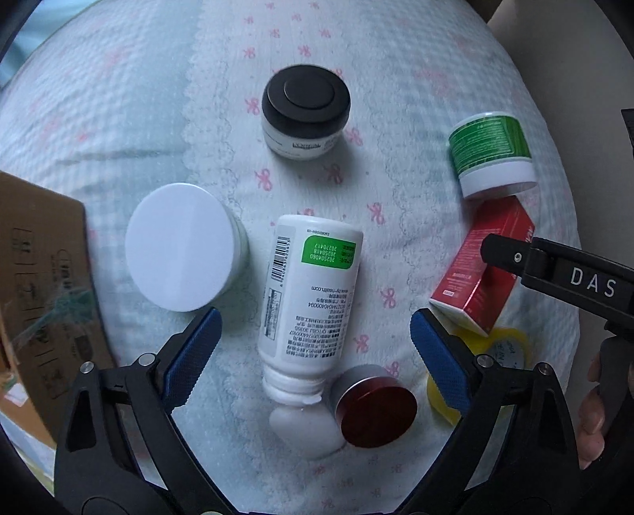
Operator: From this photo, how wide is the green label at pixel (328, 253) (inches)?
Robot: 0.5 inches
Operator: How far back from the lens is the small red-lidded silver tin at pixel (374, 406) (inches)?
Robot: 4.7 inches
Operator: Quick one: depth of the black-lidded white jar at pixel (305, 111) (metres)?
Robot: 0.117 metres
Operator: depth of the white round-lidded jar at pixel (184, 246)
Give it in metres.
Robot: 0.109 metres
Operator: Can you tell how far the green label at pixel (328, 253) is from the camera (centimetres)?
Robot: 11.1 centimetres
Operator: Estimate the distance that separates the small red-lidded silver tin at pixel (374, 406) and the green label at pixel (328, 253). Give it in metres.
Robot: 0.098 metres
